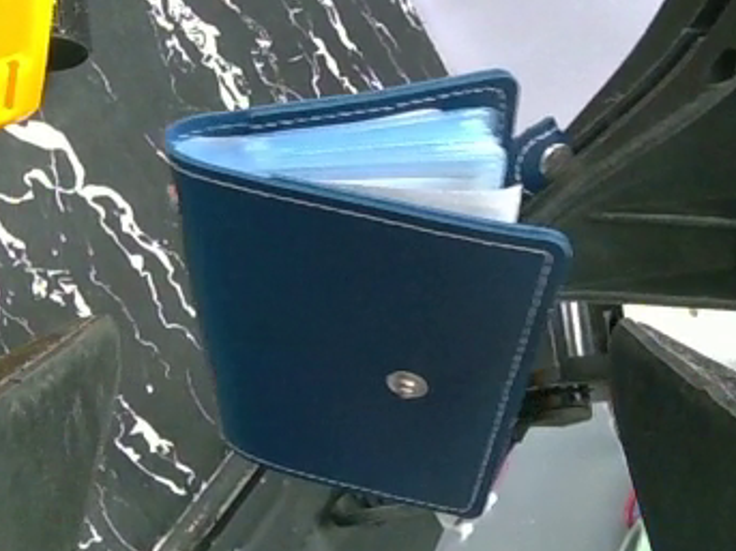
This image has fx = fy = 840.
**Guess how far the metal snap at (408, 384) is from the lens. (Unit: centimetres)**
19.1

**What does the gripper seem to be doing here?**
Handling a dark blue card holder or small book.

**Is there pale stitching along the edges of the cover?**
Yes, there is.

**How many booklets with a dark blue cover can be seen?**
There is one.

